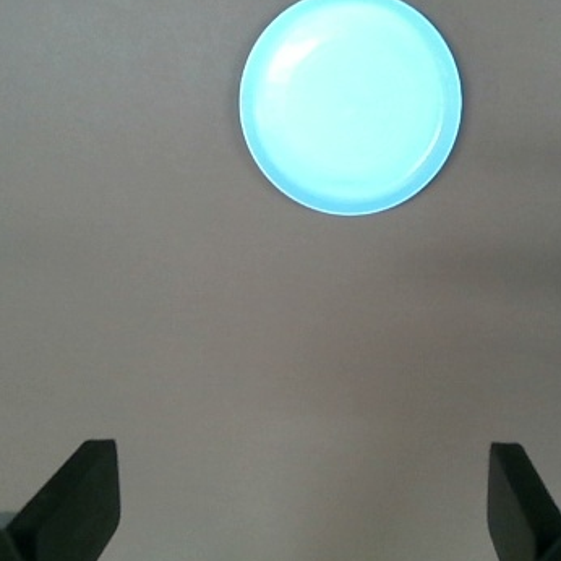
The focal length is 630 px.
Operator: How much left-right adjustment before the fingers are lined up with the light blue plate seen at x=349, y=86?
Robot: right by 1.6 cm
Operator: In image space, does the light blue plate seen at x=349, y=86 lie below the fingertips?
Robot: no
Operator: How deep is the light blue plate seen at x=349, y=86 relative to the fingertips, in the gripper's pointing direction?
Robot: 37.9 cm
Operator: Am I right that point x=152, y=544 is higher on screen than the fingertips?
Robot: no
